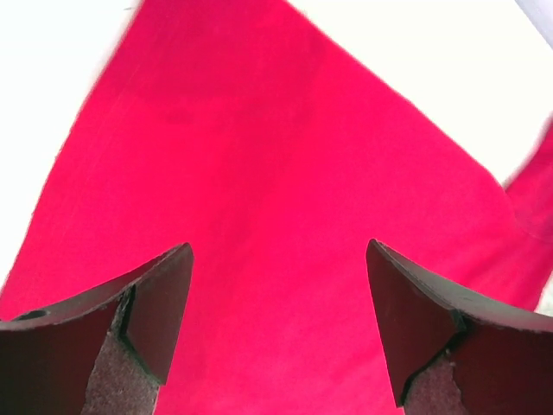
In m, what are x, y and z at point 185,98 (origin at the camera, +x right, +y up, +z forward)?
(-0.062, 0.072, 0.219)

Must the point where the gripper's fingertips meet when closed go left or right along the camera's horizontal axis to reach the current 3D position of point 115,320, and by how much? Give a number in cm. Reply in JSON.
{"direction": "left", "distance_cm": 3.8}

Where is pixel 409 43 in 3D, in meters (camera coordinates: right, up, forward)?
(0.106, 0.136, 0.277)

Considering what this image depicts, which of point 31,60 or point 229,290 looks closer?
point 31,60

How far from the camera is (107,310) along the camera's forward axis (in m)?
0.08

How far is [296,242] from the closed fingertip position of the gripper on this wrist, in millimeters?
148

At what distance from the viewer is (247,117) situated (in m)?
0.24

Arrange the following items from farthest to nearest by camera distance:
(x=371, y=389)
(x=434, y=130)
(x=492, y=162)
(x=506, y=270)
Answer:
(x=506, y=270) > (x=371, y=389) > (x=492, y=162) > (x=434, y=130)

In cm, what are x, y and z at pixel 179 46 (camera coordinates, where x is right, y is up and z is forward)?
(-6.3, 10.0, 20.7)

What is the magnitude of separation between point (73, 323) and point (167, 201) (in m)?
0.18

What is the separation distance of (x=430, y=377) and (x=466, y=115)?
0.31 m

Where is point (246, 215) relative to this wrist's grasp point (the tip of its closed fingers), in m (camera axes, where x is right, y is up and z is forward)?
(-0.025, 0.013, 0.118)

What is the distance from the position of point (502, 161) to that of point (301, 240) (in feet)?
0.85

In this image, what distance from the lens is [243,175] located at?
254 mm

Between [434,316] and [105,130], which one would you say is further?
[105,130]

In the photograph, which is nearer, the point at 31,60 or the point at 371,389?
the point at 31,60

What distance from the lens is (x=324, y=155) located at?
277 millimetres

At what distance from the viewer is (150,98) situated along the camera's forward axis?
0.21 metres

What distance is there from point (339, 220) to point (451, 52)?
17.9cm

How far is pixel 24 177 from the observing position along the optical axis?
20.0 centimetres

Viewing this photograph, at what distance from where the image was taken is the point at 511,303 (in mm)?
495

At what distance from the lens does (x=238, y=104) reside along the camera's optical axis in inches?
9.23

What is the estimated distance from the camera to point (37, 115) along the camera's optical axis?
0.630ft

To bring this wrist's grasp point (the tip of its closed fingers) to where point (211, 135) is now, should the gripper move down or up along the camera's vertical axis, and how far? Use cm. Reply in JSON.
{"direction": "up", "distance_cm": 7.0}

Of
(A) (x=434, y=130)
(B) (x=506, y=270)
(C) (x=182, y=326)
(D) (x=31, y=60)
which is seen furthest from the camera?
(B) (x=506, y=270)

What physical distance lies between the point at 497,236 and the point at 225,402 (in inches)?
14.48

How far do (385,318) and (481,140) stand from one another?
1.011 feet
